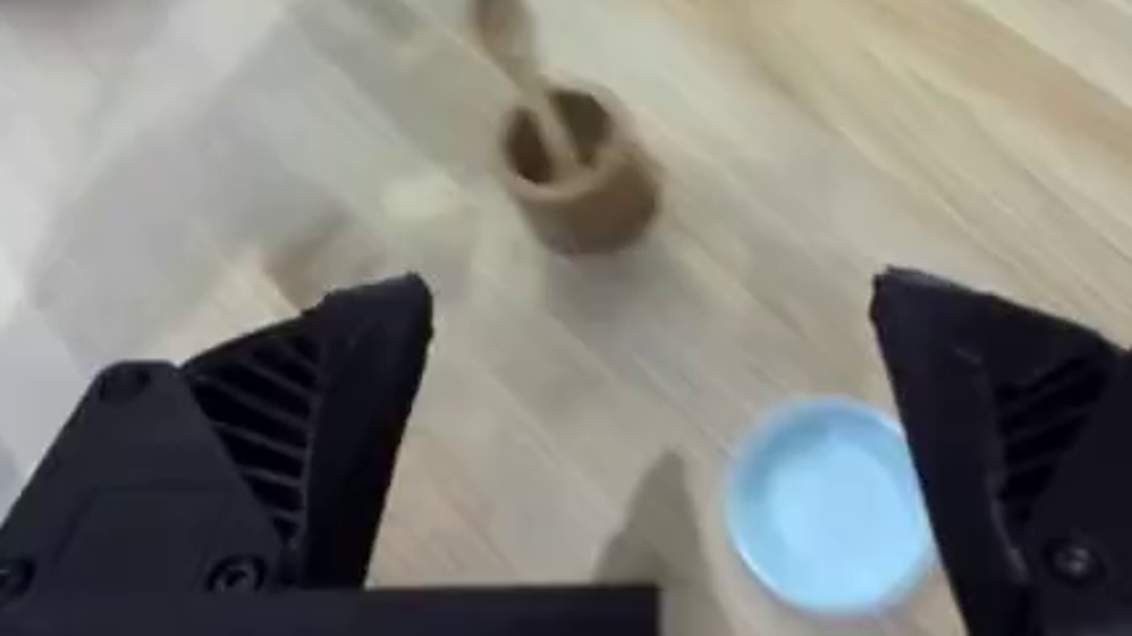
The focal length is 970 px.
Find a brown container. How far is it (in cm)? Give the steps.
Position in the image: (589, 207)
Endpoints: (517, 201), (635, 142)
Size in the image = sqrt((635 - 517)**2 + (201 - 142)**2) = 132 px
Physical size ~ 5.2 cm
Depth = focal length * physical size / size in the image = 970 * 5.2 / 132 = 38.2 cm
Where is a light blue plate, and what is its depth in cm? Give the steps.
Position in the image: (829, 529)
Endpoints: (796, 405), (852, 614)
Size in the image = sqrt((852 - 796)**2 + (614 - 405)**2) = 216 px
Physical size ~ 7.8 cm
Depth = focal length * physical size / size in the image = 970 * 7.8 / 216 = 35.0 cm
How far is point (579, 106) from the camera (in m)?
0.40
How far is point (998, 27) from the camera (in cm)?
43.8
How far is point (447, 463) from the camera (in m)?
0.40
